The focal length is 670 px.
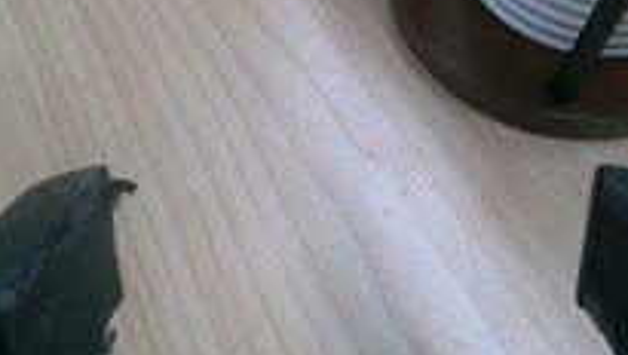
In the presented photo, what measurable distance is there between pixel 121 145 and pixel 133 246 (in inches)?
1.25

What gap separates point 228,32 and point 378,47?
0.154 ft

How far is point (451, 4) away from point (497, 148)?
45mm

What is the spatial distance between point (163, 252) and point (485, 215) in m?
0.086

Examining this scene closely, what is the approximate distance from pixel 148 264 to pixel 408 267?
68 millimetres

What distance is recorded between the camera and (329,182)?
183 millimetres

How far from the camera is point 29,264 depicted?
71 millimetres

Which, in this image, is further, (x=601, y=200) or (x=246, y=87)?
(x=246, y=87)

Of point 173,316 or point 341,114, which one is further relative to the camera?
point 341,114

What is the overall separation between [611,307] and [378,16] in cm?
13.4

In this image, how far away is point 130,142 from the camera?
191 mm

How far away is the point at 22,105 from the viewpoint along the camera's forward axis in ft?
0.649

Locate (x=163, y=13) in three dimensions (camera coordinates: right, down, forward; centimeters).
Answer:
(-4.8, -5.3, 21.1)

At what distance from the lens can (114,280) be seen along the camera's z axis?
0.098m

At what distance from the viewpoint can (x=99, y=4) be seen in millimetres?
214

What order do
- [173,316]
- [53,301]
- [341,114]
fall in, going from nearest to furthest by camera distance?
[53,301] → [173,316] → [341,114]

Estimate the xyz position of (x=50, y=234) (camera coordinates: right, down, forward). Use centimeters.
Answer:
(-3.1, 0.7, 7.8)

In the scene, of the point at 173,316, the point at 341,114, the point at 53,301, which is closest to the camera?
the point at 53,301

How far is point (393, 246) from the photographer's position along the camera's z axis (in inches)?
6.86

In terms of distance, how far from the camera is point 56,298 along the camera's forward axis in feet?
0.250

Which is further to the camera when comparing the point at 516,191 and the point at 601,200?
the point at 516,191

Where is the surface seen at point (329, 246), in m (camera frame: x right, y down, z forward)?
(0.004, 0.018, 0.175)

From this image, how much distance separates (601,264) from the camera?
3.77 inches
